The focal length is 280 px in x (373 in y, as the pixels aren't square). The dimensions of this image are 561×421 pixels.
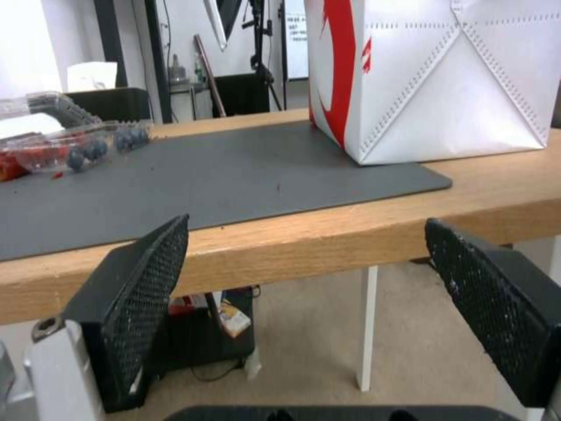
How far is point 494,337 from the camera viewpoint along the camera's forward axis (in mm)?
85

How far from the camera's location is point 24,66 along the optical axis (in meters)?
0.68

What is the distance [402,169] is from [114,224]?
9.72 inches

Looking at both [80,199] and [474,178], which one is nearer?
[474,178]

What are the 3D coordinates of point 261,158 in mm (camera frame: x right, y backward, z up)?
(-24, -345, 47)

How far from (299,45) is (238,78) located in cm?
58.9

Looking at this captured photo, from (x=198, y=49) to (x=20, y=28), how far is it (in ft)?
6.54

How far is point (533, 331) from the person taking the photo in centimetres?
7.1

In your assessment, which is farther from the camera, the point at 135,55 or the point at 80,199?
the point at 135,55

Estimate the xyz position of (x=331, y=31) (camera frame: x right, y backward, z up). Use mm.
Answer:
(57, -319, 150)

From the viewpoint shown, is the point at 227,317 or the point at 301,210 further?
the point at 227,317

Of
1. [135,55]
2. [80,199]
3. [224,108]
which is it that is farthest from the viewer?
[224,108]

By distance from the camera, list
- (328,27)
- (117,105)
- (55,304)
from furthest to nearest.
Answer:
(117,105) → (328,27) → (55,304)

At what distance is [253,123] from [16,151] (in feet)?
1.30

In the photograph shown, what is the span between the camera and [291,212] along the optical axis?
203 millimetres

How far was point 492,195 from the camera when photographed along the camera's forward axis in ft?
0.65

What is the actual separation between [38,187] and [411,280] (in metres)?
1.56

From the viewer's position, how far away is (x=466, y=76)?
10.41 inches

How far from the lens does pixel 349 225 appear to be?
0.18m

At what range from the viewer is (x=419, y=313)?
4.301 ft

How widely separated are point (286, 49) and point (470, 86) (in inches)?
91.41

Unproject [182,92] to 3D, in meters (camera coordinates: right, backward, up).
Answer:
(-0.617, -1.766, 0.550)

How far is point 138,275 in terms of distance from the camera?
8.5cm
